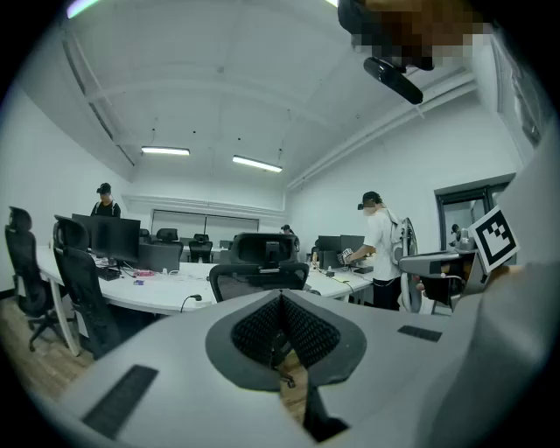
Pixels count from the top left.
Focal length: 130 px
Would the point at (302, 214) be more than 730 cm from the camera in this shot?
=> no
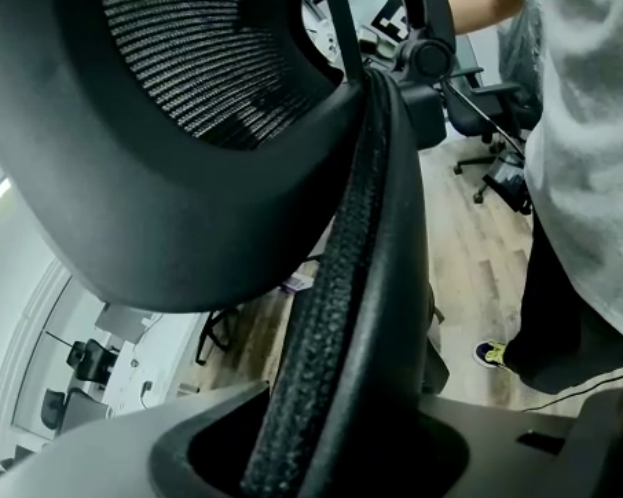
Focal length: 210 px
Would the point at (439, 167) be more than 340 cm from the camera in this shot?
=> no
